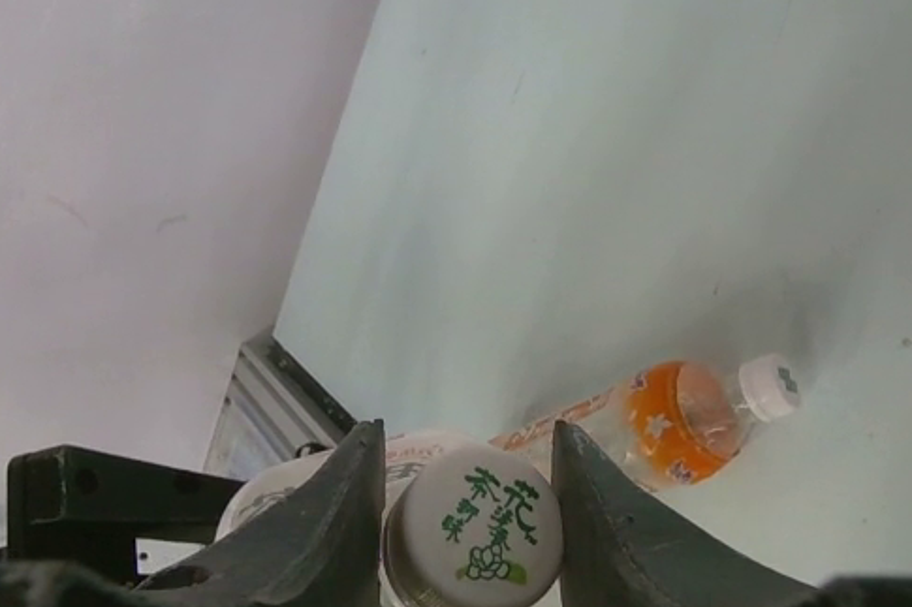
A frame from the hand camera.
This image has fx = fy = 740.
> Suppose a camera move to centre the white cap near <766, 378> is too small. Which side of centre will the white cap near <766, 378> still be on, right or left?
right
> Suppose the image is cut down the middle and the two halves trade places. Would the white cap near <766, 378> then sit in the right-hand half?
no
